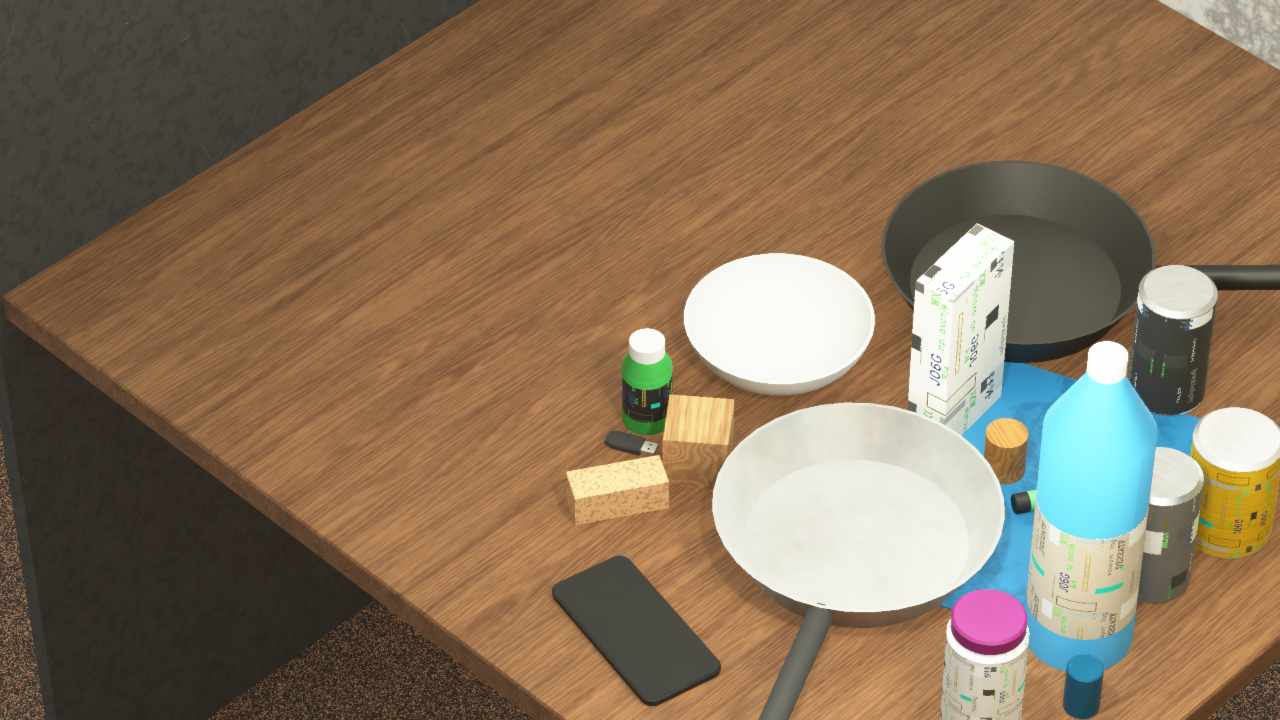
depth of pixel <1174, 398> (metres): 3.45
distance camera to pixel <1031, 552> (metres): 3.22
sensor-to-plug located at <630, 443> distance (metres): 3.44
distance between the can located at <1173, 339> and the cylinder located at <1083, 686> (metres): 0.36
